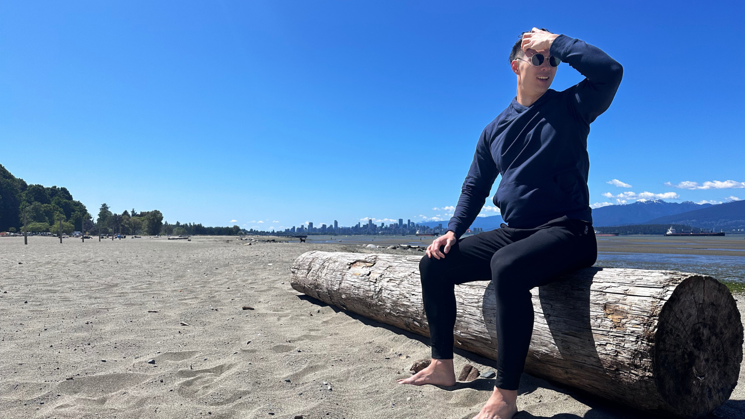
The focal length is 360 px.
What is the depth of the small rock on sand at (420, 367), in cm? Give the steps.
Endpoints: (409, 371), (429, 359)
True size ≈ 19.0 cm
Size in pixels = √((429 − 409)² + (371 − 359)²) = 23 px
Distance = focal length × true size ÷ size in pixels = 360 × 19.0 ÷ 23 = 297.4 cm
